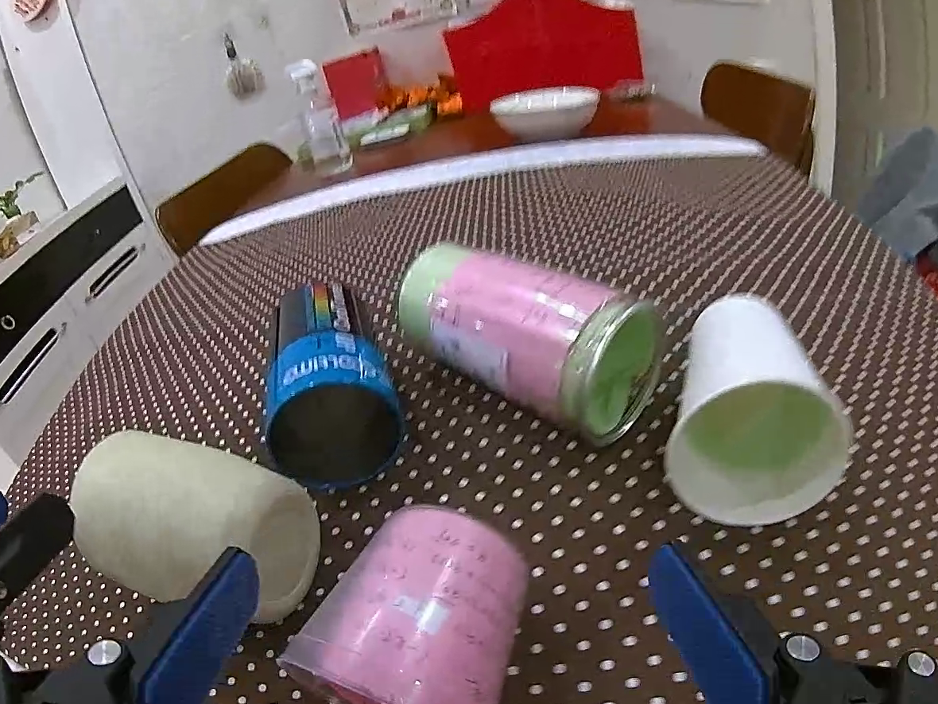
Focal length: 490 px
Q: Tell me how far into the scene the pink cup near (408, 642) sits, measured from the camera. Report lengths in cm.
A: 11.8 centimeters.
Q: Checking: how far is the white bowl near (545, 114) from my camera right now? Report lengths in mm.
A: 584 millimeters.
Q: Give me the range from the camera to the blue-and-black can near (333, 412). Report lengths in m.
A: 0.217 meters.
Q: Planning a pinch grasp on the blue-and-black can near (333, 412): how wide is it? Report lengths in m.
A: 0.059 meters.
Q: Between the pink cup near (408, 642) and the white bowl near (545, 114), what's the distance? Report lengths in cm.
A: 67.6 centimeters.
